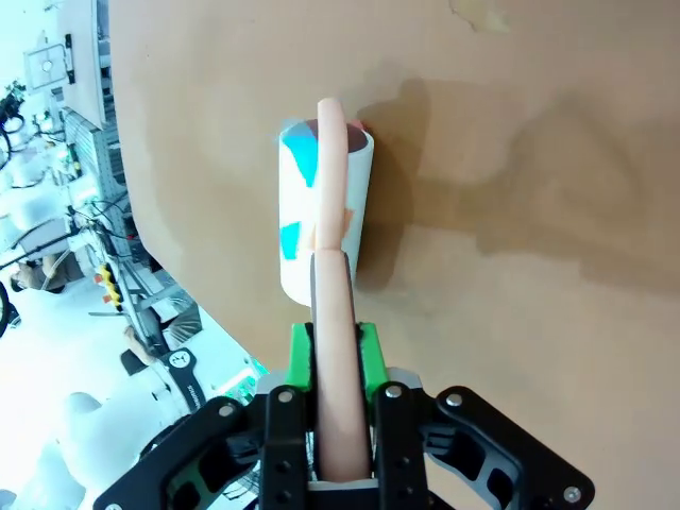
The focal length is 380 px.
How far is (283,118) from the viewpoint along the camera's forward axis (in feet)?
0.831

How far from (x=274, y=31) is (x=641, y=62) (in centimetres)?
21.9

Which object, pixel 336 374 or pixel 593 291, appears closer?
pixel 336 374

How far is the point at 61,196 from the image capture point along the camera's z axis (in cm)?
125.9

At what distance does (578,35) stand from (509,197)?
8.1 centimetres

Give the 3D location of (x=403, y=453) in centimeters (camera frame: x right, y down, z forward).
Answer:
(1.5, 4.6, 8.5)

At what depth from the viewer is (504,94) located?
0.480 feet

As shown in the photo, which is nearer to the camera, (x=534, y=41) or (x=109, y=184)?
(x=534, y=41)

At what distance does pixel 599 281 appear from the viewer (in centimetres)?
14.5

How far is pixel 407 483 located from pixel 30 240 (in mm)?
2296

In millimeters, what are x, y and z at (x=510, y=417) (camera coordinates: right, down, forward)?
(105, 96, 209)

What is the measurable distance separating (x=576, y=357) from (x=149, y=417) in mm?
610

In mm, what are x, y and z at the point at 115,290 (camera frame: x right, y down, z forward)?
(-1040, 131, 1563)

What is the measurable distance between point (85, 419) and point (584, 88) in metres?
0.692

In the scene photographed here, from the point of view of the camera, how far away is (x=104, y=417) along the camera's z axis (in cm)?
48.7

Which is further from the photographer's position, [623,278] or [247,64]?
[247,64]

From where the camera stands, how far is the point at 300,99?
23.4cm

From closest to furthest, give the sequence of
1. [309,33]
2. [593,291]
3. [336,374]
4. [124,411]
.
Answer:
[336,374] → [593,291] → [309,33] → [124,411]

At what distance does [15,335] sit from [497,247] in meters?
4.479

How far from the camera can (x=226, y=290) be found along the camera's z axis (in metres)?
0.424

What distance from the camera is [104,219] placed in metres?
1.387

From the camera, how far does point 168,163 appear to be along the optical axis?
1.399ft

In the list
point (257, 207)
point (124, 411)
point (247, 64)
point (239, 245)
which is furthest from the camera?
point (124, 411)
